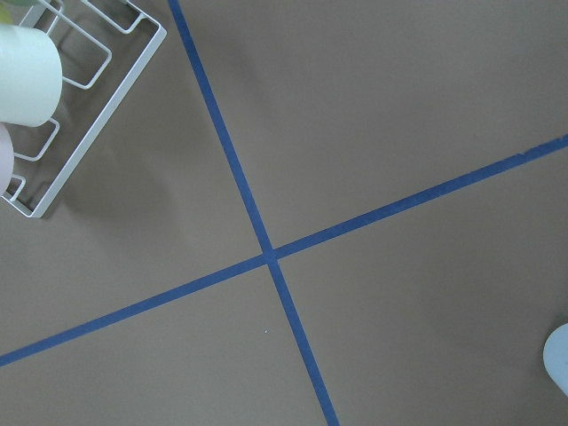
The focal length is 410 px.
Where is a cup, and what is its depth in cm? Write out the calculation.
Location: (30, 62)
Endpoints: (31, 28), (31, 126)
Apparent size = 126 - 28 = 98 px
Physical size ~ 7.2 cm
Distance = focal length * physical size / apparent size = 410 * 7.2 / 98 = 30.1 cm
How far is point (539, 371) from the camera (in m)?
0.340
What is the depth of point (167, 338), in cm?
38.8
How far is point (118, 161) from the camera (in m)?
0.401
